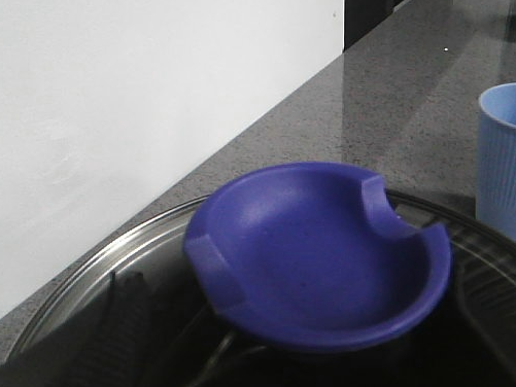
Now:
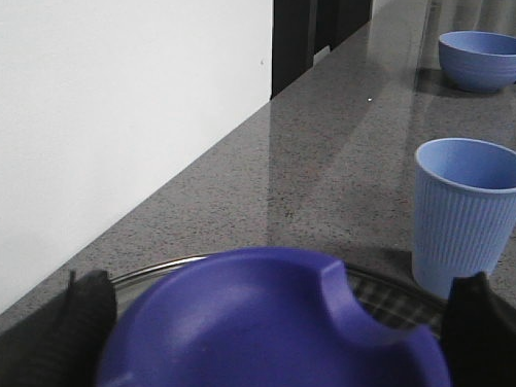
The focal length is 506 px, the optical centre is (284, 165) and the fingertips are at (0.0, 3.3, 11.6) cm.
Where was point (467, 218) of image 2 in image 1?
out of view
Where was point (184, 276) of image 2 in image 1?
[252, 179]
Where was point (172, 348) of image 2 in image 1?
[241, 228]
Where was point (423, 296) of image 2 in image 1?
[465, 221]
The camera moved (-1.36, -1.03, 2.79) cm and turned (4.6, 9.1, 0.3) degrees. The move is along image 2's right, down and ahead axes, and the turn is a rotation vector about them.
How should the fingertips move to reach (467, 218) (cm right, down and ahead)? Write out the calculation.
In image 1: out of view, so can't triangulate
Depth ≈ 34.6 cm
Right of the camera = (x - centre x) * depth / focal length = (467 - 284) * 34.6 / 506 = 12.5 cm
Down from the camera = (y - centre y) * depth / focal length = (218 - 165) * 34.6 / 506 = 3.6 cm
From the fingertips = (right, down, depth) - fingertips = (12.5, 3.6, 34.6) - (0.0, 3.3, 11.6) = (12.5, 0.3, 23.0) cm
Would the fingertips close on that exact spot? no
